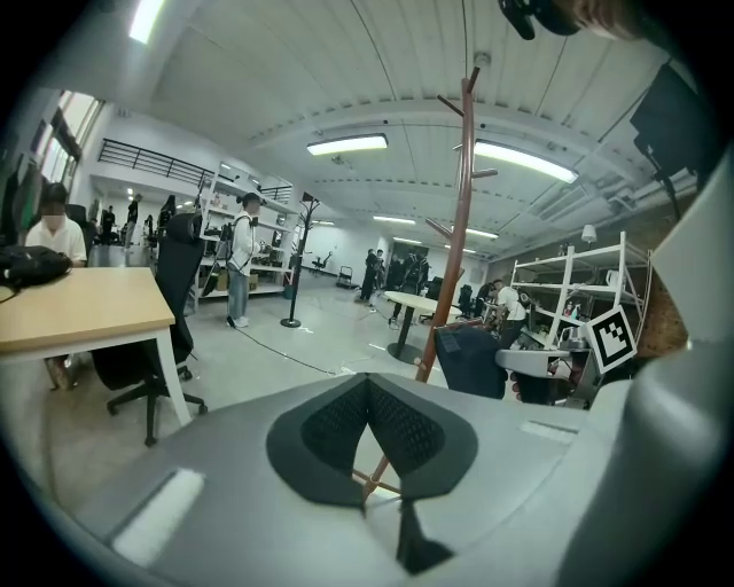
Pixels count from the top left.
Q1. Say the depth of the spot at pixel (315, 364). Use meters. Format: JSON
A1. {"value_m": 1.592}

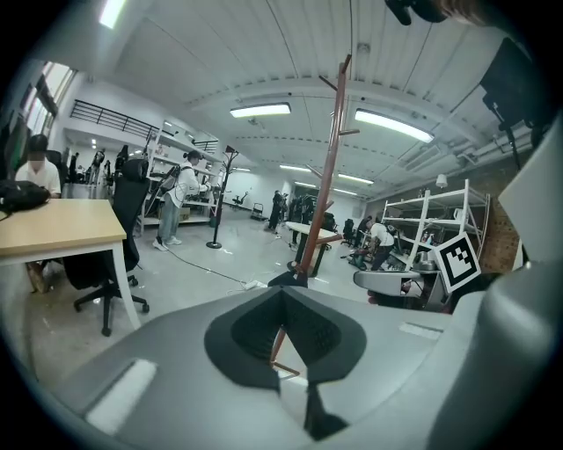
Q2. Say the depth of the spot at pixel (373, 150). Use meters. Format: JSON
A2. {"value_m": 2.638}

